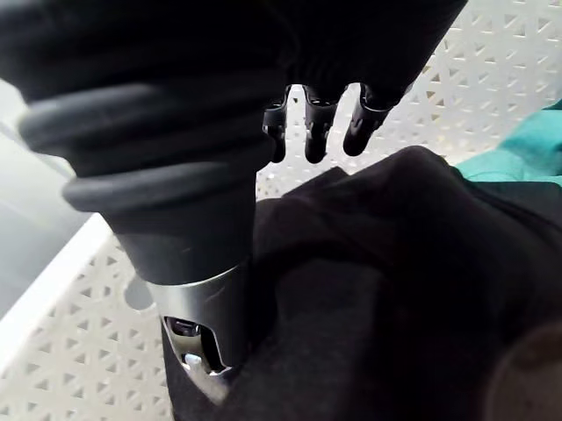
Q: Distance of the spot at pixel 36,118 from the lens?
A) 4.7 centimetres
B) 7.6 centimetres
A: A)
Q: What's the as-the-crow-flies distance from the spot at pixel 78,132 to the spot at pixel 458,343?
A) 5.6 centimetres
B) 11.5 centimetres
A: B)
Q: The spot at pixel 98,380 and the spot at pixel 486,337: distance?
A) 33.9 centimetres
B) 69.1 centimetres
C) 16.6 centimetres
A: C)
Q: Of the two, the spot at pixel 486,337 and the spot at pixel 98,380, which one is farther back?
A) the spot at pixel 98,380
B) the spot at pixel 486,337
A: A)
